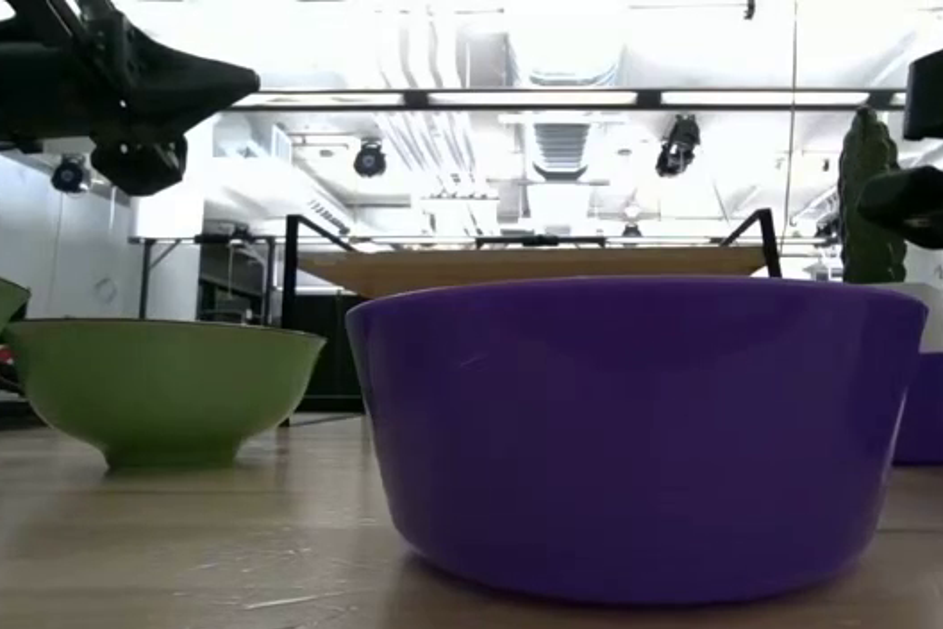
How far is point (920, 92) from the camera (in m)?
0.24
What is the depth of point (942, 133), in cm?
25.2
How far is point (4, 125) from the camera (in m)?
0.35
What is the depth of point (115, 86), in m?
0.37
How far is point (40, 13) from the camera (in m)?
0.29
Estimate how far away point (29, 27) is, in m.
0.29
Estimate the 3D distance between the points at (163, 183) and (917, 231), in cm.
50.9
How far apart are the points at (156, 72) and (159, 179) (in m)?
0.08
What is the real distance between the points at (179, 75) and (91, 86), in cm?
5.3
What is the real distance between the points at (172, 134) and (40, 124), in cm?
6.8
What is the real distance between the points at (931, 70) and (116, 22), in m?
0.44
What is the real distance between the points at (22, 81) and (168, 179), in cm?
9.9
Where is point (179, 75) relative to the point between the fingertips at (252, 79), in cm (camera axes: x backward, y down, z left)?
2.6, 0.8, 3.4
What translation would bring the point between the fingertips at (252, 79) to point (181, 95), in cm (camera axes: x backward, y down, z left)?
2.9, 2.2, 3.1
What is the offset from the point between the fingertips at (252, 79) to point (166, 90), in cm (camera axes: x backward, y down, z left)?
3.7, 2.2, 3.5
